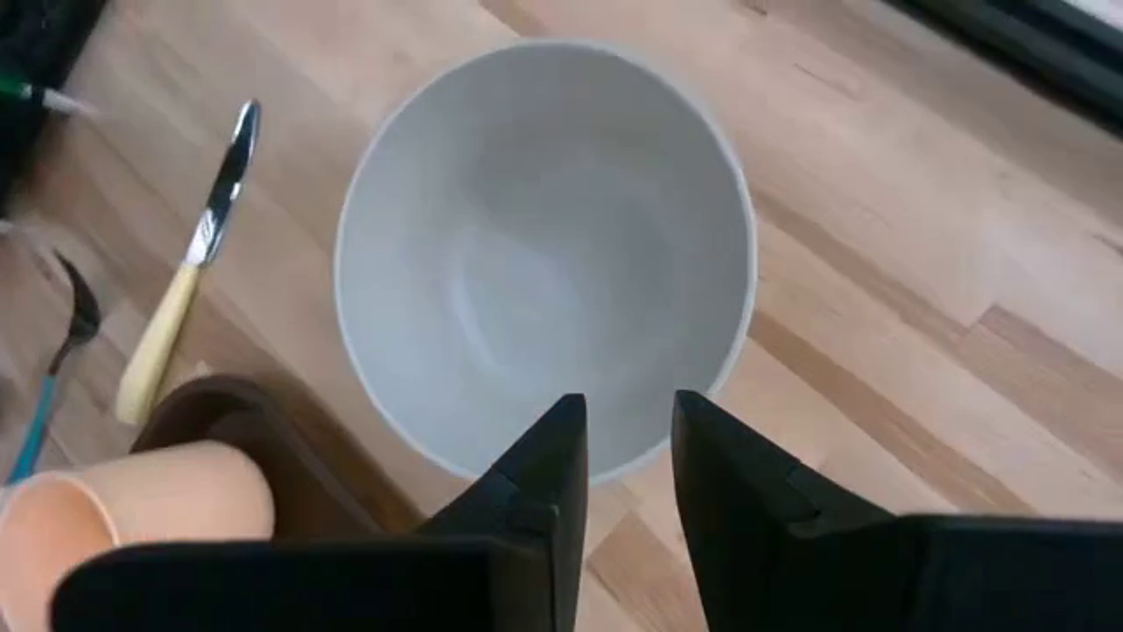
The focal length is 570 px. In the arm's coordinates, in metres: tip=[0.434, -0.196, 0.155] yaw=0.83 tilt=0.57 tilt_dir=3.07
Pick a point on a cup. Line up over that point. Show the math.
Cup: at (123, 511)
Spot straight below the gripper: (725, 384)
Gap right in the image ≈ -0.250 m
Gap up in the image ≈ -0.057 m
Image right, in the arm's axes = (cos(yaw), sin(yaw)) = (cos(0.83), sin(0.83)) = (0.675, 0.738)
Image up, in the arm's axes = (-sin(yaw), cos(yaw)) = (-0.738, 0.675)
Move = gap right * image right + gap up * image up = -0.250 * (0.675, 0.738) + (-0.057) * (-0.738, 0.675) = (-0.127, -0.223) m
Target = tip + move = (0.434, -0.196) + (-0.127, -0.223) = (0.307, -0.419) m
Distance to move = sqrt((-0.127)^2 + (-0.223)^2) = 0.257 m
Already lined up (within 0.02 m)? 0.257 >= 0.02, so no
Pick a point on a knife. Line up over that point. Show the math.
Knife: at (188, 287)
Spot straight below the gripper: (725, 384)
Gap right in the image ≈ -0.316 m
Gap up in the image ≈ 0.055 m
Image right, in the arm's axes = (cos(yaw), sin(yaw)) = (cos(0.83), sin(0.83)) = (0.675, 0.738)
Image up, in the arm's axes = (-sin(yaw), cos(yaw)) = (-0.738, 0.675)
Move = gap right * image right + gap up * image up = -0.316 * (0.675, 0.738) + 0.055 * (-0.738, 0.675) = (-0.254, -0.196) m
Target = tip + move = (0.434, -0.196) + (-0.254, -0.196) = (0.180, -0.392) m
Distance to move = sqrt((-0.254)^2 + (-0.196)^2) = 0.321 m
Already lined up (within 0.02 m)? 0.321 >= 0.02, so no
